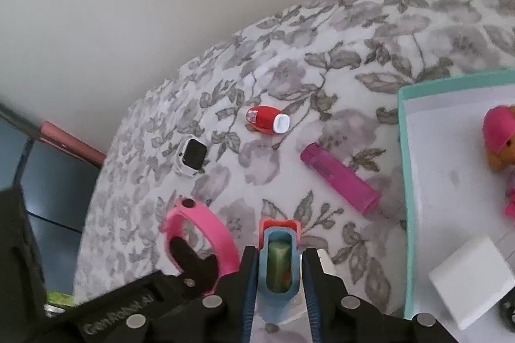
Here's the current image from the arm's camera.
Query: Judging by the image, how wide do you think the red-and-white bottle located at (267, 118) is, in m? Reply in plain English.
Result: In reality, the red-and-white bottle located at (267, 118) is 0.029 m wide.
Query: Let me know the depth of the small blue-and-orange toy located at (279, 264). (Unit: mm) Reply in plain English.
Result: The distance from the camera to the small blue-and-orange toy located at (279, 264) is 113 mm.
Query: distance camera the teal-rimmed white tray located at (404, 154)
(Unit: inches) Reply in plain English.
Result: The estimated depth of the teal-rimmed white tray located at (404, 154) from the camera is 5.7 in.
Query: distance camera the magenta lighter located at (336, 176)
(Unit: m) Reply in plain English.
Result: The depth of the magenta lighter located at (336, 176) is 0.195 m.
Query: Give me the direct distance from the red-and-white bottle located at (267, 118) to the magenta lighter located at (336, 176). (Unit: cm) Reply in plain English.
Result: From the red-and-white bottle located at (267, 118) to the magenta lighter located at (336, 176) it is 9.9 cm.
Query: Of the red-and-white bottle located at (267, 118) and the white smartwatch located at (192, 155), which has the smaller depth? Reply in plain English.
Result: Comparing the red-and-white bottle located at (267, 118) and the white smartwatch located at (192, 155), the smaller distance from the camera belongs to the red-and-white bottle.
